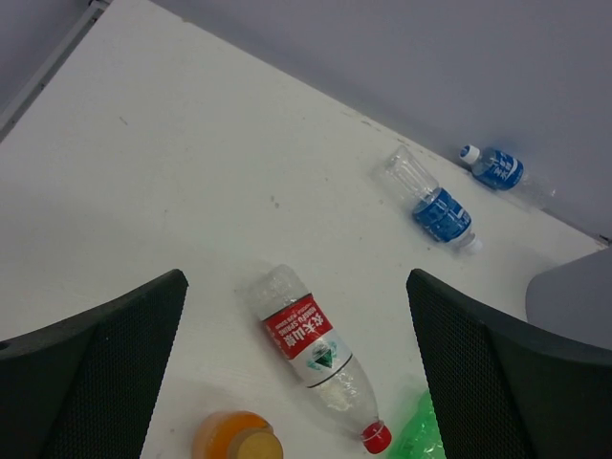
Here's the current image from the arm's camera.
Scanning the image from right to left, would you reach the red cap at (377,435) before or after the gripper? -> Before.
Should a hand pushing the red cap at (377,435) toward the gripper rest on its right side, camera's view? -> Yes.
